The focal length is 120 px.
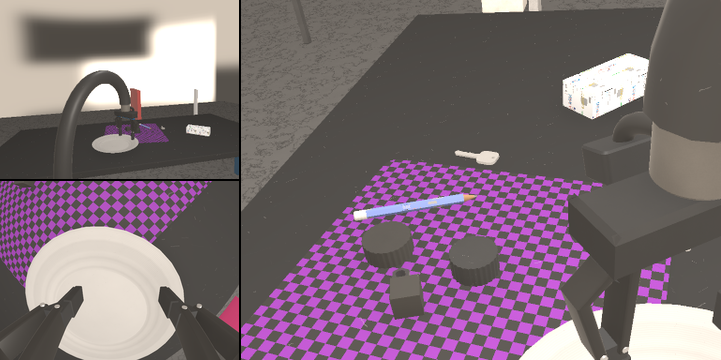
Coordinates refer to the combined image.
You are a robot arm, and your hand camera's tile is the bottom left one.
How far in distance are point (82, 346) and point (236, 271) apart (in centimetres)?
34.3

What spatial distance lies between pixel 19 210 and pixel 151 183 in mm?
208

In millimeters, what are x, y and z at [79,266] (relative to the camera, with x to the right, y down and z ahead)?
(-53, -5, 152)

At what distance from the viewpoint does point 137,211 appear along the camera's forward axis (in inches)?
5.40

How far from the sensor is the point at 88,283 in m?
0.161

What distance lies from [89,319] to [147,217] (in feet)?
0.573

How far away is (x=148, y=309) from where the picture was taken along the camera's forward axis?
172mm

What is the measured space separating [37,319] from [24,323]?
1.4cm

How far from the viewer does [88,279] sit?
0.523ft

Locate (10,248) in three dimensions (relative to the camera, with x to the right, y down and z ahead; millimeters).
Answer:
(-196, -39, 150)

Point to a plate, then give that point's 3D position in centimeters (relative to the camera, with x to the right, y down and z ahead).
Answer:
[109, 290], at (-1.4, 2.8, 16.4)

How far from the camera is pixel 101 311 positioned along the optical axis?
0.175 m

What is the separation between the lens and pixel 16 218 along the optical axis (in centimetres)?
13.5

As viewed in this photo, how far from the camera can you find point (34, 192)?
0.409 ft

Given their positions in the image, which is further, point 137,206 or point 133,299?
point 133,299

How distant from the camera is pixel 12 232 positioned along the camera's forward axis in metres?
0.142
